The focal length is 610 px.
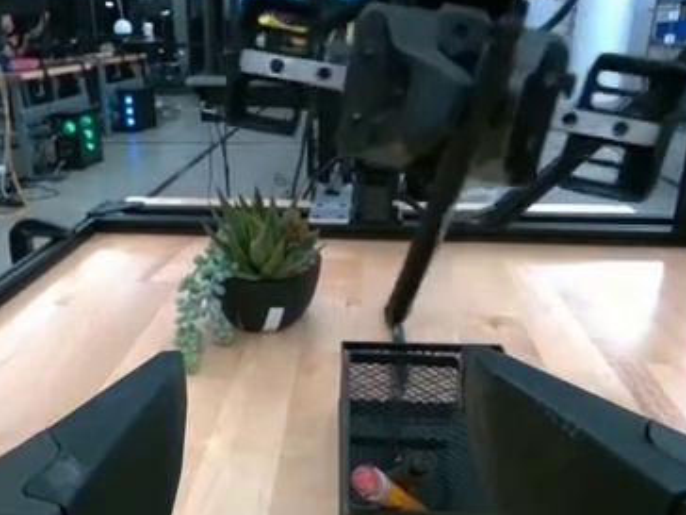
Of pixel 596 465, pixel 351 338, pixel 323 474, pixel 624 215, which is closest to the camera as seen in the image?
pixel 596 465

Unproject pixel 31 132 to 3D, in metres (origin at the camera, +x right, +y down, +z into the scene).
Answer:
(-2.387, -0.955, 4.395)

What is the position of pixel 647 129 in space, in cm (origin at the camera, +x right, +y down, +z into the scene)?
(12.0, -5.1, 26.0)

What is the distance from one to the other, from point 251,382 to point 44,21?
194.93 inches

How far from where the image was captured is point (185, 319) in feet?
1.631

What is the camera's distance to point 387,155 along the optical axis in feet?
0.759

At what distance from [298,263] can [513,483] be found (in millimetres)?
408

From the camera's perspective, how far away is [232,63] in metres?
0.260

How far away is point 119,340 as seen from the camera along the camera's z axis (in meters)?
0.499

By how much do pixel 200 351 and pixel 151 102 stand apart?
17.087ft

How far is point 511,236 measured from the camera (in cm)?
75.7

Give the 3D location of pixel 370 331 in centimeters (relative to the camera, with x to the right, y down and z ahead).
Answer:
(2.1, 6.3, 53.2)

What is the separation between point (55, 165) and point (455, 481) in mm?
4946

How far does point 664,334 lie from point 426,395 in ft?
0.778

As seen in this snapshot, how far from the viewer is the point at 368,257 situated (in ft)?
2.291

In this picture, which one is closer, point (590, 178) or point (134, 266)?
point (590, 178)

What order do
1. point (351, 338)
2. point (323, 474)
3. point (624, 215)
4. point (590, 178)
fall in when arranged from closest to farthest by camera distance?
point (590, 178)
point (323, 474)
point (351, 338)
point (624, 215)

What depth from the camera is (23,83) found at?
14.101ft

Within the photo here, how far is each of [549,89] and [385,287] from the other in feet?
1.289

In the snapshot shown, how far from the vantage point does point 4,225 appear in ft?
11.501

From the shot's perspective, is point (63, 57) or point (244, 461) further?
point (63, 57)

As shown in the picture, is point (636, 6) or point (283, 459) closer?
point (283, 459)

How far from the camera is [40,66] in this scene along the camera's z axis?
171.59 inches
